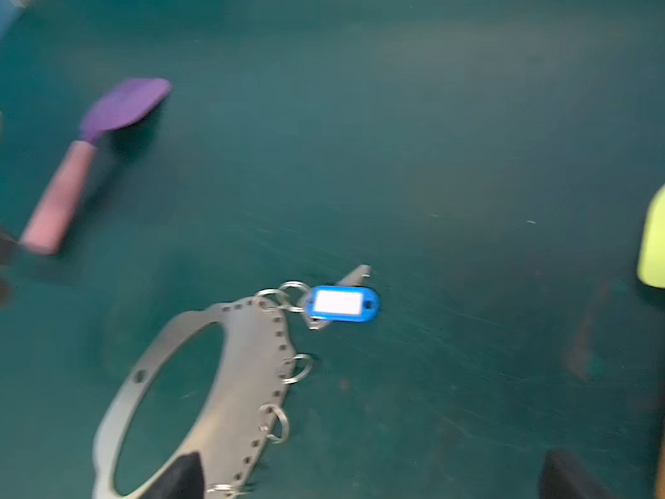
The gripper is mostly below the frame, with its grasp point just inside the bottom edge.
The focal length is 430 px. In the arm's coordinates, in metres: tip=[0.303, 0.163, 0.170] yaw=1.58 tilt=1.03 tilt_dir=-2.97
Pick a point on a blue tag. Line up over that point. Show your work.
Blue tag: pixel (338, 303)
Spot straight below the gripper: (440, 487)
Gap right in the picture ≈ -0.057 m
Gap up in the picture ≈ 0.102 m
Picture right, in the arm's axes = (cos(yaw), sin(yaw)) = (cos(1.58), sin(1.58)) = (-0.009, 1.000)
Picture up, in the arm's axes = (-sin(yaw), cos(yaw)) = (-1.000, -0.009)
Move = gap right * picture right + gap up * picture up = -0.057 * (-0.009, 1.000) + 0.102 * (-1.000, -0.009) = (-0.101, -0.058) m
New position = tip + move = (0.303, 0.163) + (-0.101, -0.058) = (0.202, 0.105) m
Distance to move = sqrt((-0.101)^2 + (-0.058)^2) = 0.116 m
Already lined up (within 0.02 m)? 0.116 >= 0.02, so no
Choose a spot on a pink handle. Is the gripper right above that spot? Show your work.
Pink handle: pixel (53, 213)
Spot straight below the gripper: (440, 487)
Gap right in the picture ≈ -0.323 m
Gap up in the picture ≈ 0.204 m
Picture right, in the arm's axes = (cos(yaw), sin(yaw)) = (cos(1.58), sin(1.58)) = (-0.009, 1.000)
Picture up, in the arm's axes = (-sin(yaw), cos(yaw)) = (-1.000, -0.009)
Move = gap right * picture right + gap up * picture up = -0.323 * (-0.009, 1.000) + 0.204 * (-1.000, -0.009) = (-0.201, -0.325) m
New position = tip + move = (0.303, 0.163) + (-0.201, -0.325) = (0.102, -0.162) m
Distance to move = sqrt((-0.201)^2 + (-0.325)^2) = 0.382 m
Lined up (within 0.02 m)? 0.382 >= 0.02, so no
